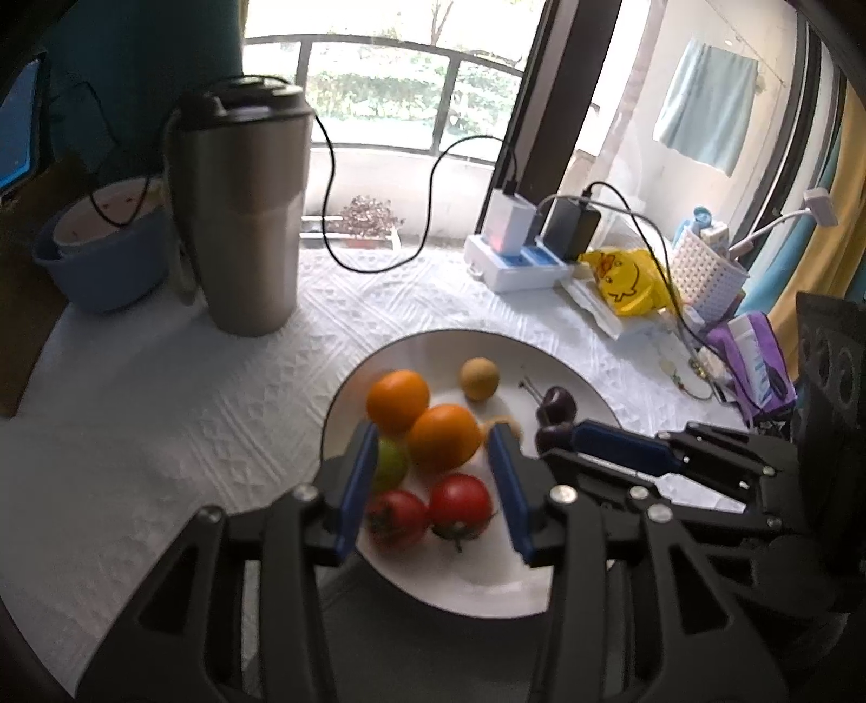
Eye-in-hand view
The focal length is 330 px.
* **estimated 3D distance, the small red tomato-like fruit at [398, 521] to the brownish-yellow fruit at [479, 374]:** 10.4 centimetres
* **estimated 3D distance, the green fruit at [392, 467] to the yellow bag at [629, 282]:** 28.7 centimetres
* **width of the brownish-yellow fruit at [479, 374] in scene:** 2.5 centimetres
* **more distant of the brownish-yellow fruit at [479, 374] / the green fruit at [392, 467]:** The brownish-yellow fruit
